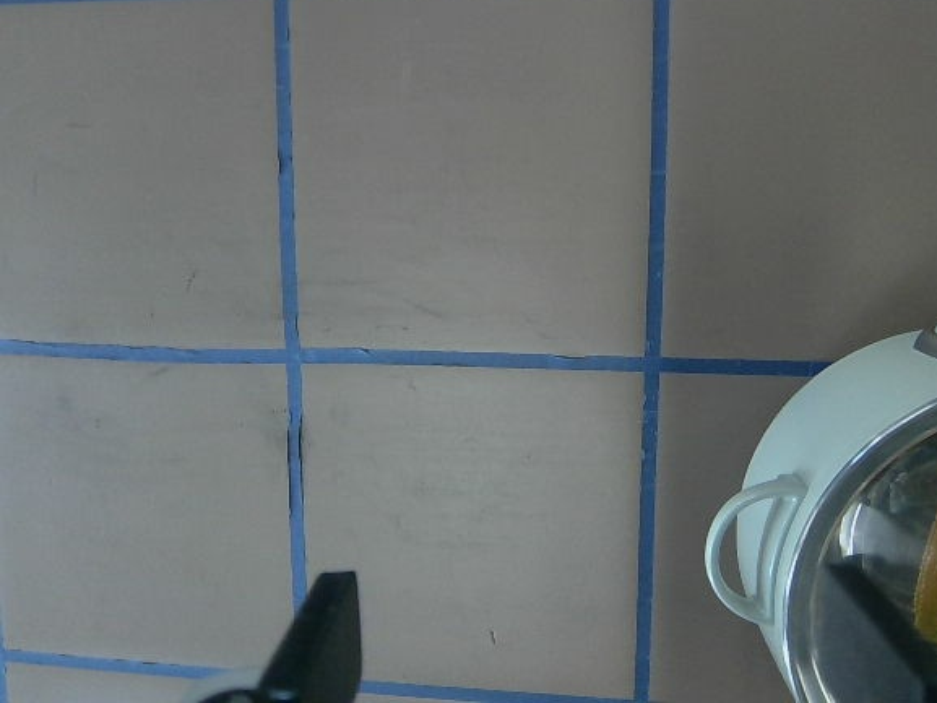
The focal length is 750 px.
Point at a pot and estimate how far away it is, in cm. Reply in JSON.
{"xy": [864, 442], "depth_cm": 34.9}
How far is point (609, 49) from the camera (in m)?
0.461
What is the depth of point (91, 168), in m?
0.506
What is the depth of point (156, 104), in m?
0.496
